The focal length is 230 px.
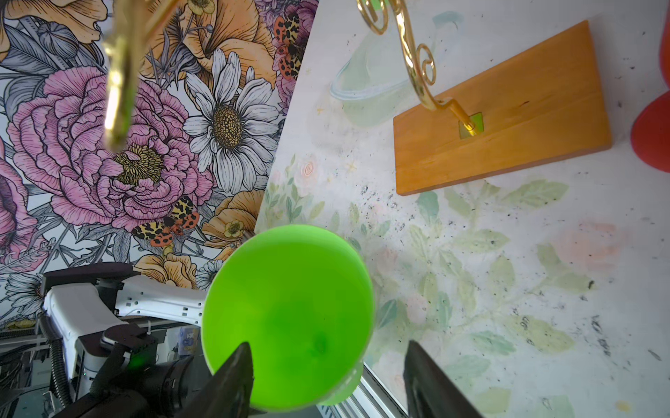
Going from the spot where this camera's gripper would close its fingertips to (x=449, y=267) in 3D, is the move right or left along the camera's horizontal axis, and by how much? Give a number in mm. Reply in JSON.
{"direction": "right", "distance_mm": 162}

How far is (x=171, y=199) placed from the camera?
0.622 m

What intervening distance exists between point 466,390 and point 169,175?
0.722 m

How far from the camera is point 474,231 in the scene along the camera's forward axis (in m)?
0.293

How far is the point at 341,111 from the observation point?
0.500 m

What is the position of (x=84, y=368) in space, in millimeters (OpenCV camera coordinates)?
(-267, 151, 256)

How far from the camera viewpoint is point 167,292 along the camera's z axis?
45.6cm

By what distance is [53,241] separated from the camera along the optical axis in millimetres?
516

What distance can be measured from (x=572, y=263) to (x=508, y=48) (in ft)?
0.810

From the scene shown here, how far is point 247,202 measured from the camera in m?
0.752

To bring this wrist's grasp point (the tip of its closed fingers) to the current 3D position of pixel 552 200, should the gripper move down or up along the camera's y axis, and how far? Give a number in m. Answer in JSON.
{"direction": "up", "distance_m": 0.072}

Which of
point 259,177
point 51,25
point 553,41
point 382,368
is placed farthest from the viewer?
point 259,177

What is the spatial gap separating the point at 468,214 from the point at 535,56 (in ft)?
0.560

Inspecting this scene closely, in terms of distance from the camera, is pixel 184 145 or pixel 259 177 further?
pixel 259 177

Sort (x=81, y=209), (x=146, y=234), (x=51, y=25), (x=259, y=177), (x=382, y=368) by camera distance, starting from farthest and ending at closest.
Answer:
(x=259, y=177)
(x=146, y=234)
(x=81, y=209)
(x=51, y=25)
(x=382, y=368)

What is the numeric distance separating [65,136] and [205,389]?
668 millimetres

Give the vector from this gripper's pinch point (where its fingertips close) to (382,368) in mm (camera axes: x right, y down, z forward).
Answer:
(86, 163, 270)

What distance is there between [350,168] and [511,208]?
0.886ft

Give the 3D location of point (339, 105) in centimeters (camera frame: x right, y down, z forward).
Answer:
(2.4, -23.6, 50.7)

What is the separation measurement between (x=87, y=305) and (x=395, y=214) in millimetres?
469

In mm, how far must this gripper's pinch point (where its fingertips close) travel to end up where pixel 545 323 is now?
269

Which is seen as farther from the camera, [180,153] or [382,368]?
[180,153]

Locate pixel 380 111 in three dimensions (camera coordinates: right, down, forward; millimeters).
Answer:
(95, -185, 424)

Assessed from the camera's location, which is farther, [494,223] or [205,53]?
[205,53]

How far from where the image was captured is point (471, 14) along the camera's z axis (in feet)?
1.072

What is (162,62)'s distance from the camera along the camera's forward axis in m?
0.518

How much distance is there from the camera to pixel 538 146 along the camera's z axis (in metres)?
0.242
